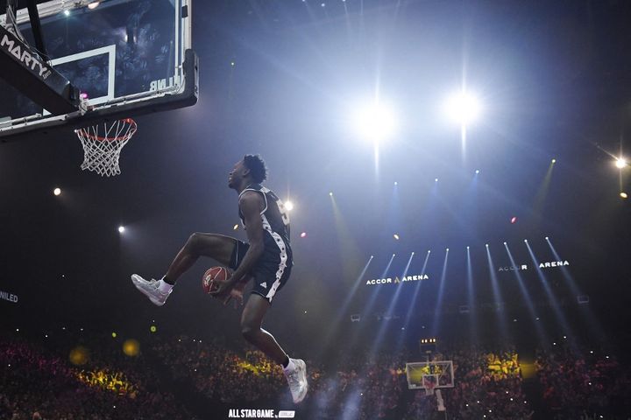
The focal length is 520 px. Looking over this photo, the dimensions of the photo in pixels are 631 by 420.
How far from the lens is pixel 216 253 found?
4.39 meters

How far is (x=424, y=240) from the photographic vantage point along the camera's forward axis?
52.4 feet

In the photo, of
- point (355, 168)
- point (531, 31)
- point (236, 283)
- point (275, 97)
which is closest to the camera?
point (236, 283)

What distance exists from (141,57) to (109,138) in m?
3.62

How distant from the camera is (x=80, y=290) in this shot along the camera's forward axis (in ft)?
54.1

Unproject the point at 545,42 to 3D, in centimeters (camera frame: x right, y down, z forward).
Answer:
(417, -305, 943)

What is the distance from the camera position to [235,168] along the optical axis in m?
4.63

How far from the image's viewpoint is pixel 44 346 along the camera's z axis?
15.7 metres

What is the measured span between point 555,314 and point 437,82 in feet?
28.8

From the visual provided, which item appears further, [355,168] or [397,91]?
[355,168]

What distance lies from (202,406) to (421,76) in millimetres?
11674

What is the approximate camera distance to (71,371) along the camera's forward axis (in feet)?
51.2

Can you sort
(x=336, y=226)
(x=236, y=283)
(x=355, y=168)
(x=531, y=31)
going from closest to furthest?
1. (x=236, y=283)
2. (x=531, y=31)
3. (x=355, y=168)
4. (x=336, y=226)

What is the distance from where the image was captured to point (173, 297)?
17516 mm

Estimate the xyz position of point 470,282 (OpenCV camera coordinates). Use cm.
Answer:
(500, 234, 1680)

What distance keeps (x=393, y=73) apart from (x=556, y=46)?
299 cm

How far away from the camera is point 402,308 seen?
55.8 ft

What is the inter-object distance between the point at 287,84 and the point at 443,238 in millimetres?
7671

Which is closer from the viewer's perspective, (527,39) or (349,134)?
(527,39)

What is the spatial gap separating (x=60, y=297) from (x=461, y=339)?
12.5 m

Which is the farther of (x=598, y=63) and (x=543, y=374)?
(x=543, y=374)

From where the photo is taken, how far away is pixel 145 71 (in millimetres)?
4312

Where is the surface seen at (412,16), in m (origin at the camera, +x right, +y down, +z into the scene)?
(1.71, -3.42, 9.16)
